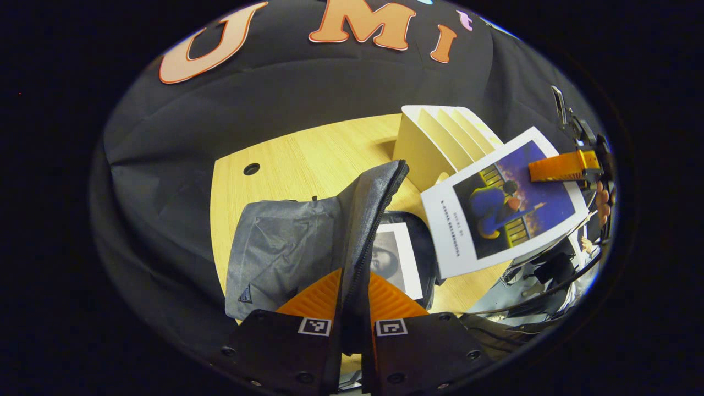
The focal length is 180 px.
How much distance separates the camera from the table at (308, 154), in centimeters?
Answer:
Roughly 51.4 centimeters
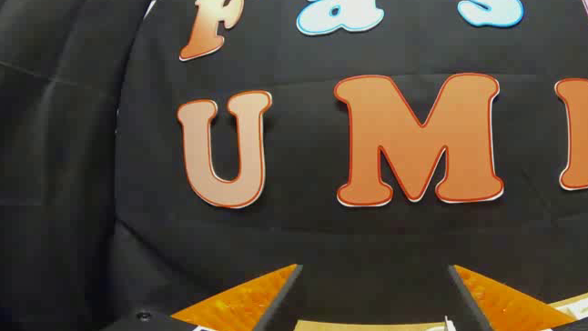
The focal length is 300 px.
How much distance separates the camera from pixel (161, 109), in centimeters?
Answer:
Roughly 91.7 centimeters
